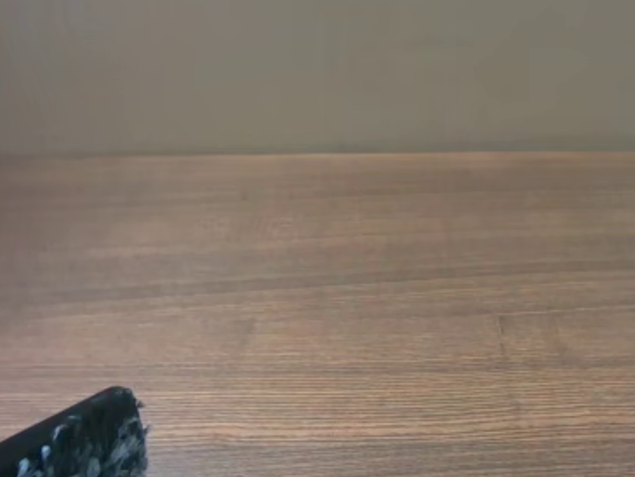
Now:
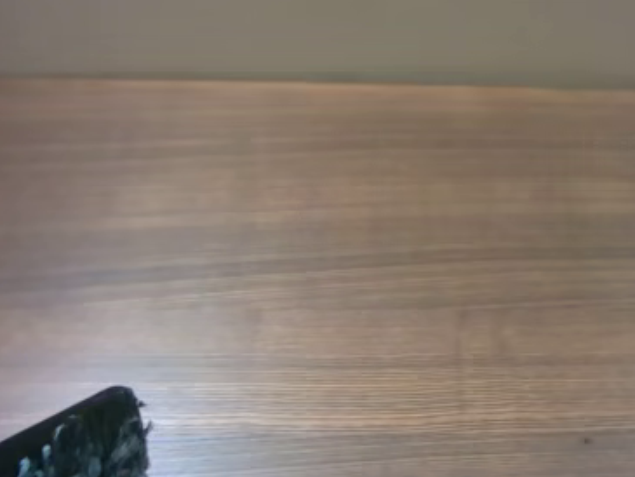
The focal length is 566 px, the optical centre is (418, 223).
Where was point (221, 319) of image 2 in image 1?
[205, 330]
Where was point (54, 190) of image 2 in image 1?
[41, 231]
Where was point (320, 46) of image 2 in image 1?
[336, 114]
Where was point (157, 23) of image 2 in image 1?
[178, 94]
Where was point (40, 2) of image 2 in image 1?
[71, 75]
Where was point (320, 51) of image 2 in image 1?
[336, 120]
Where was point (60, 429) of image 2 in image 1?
on the gripper
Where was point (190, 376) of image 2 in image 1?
[154, 386]
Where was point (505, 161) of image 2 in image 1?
[534, 198]
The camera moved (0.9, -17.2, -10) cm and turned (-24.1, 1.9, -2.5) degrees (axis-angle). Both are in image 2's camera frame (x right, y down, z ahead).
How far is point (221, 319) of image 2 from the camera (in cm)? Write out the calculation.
Same point in image 1: (205, 330)
Lens distortion: small
With the camera's turn undone = (205, 330) rotated by (24.1, -1.9, 2.5) degrees = (181, 78)
Disparity in y = 78 − 319 = -241 px
Pixels from centre = 78 − 223 = -145 px
Depth = (focal length × move down − pixels from centre × move ahead) / disparity = (566 × (-17.2) − (-145) × (-10)) / (-241) = (-9735.2 − 1450) / (-241) = -11185.2 / (-241) = 46.4 cm
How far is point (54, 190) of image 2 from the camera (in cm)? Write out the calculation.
Same point in image 1: (41, 231)
Lens distortion: small
With the camera's turn undone = (41, 231) rotated by (24.1, -1.9, 2.5) degrees = (-20, -44)
Disparity in y = -44 − 190 = -234 px
Pixels from centre = -44 − 223 = -267 px
Depth = (focal length × move down − pixels from centre × move ahead) / disparity = (566 × (-17.2) − (-267) × (-10)) / (-234) = (-9735.2 − 2670) / (-234) = -12405.2 / (-234) = 53.0 cm
